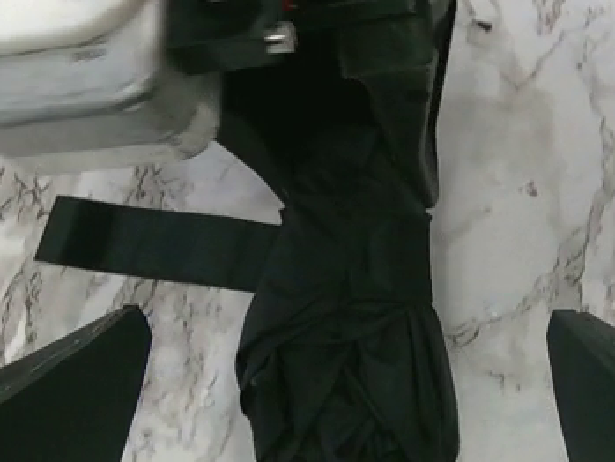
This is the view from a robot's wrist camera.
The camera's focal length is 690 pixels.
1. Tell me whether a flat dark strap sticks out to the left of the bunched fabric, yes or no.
Yes, a strap sticks out.
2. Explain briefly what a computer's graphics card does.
A graphics card processes and renders the images shown on a computer's display.
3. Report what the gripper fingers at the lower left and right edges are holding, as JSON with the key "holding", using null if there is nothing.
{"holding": null}
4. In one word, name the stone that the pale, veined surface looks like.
Marble
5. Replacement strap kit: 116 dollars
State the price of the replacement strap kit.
116 dollars
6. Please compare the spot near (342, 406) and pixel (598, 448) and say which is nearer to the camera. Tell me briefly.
Pixel (598, 448) is nearer.
